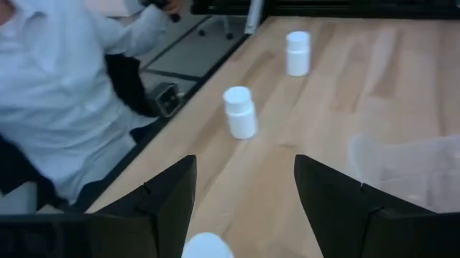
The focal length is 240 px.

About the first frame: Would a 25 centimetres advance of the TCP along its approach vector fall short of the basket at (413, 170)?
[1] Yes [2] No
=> [2]
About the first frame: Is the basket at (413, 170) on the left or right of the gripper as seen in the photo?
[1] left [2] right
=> [2]
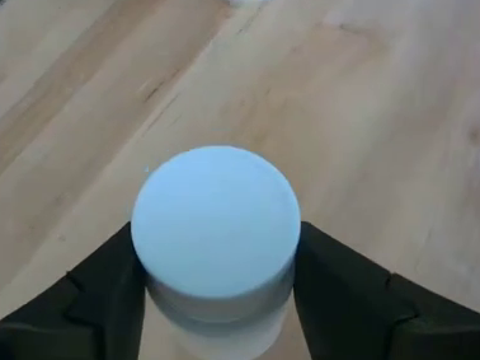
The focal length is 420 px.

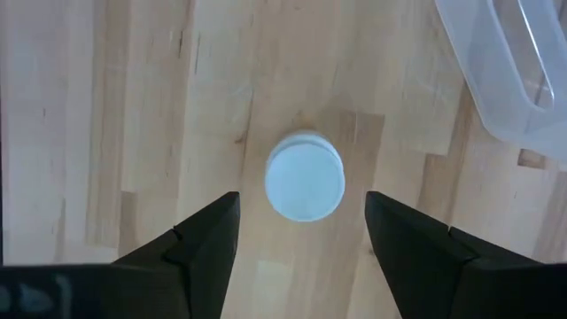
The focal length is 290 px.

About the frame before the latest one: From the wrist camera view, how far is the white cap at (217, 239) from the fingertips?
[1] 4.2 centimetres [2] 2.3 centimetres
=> [2]
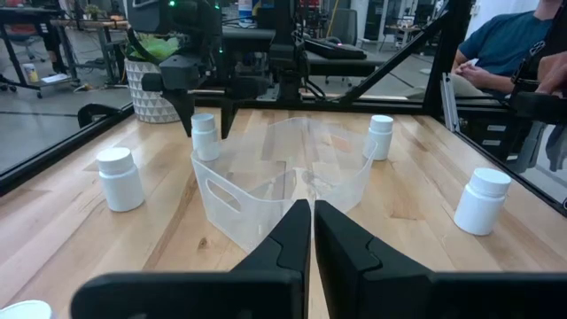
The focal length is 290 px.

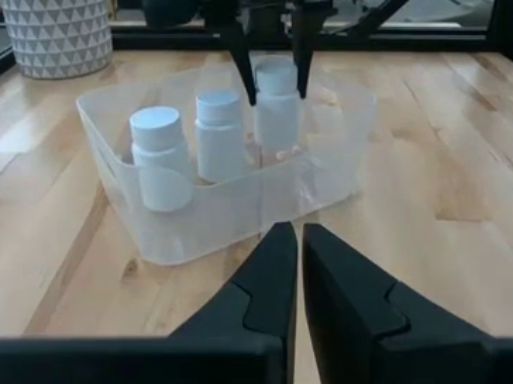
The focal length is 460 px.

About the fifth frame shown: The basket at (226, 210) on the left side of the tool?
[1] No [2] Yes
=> [2]
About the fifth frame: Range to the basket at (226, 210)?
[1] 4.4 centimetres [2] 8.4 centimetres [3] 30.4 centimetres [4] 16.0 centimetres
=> [3]
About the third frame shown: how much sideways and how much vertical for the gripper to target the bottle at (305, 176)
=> left by 0.0 centimetres, up by 0.4 centimetres
